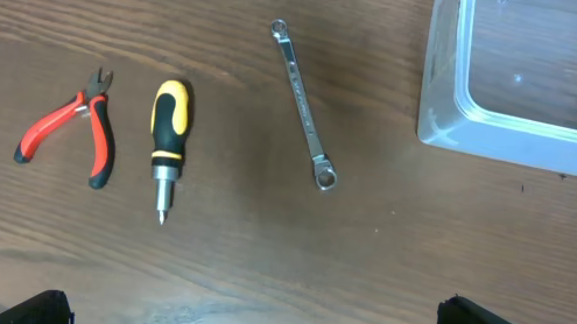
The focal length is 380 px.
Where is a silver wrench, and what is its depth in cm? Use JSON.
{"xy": [302, 101], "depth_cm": 33.6}
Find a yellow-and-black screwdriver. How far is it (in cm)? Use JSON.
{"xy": [168, 128], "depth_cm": 31.1}
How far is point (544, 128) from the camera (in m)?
0.242
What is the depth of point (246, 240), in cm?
31.9
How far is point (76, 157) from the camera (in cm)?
33.3
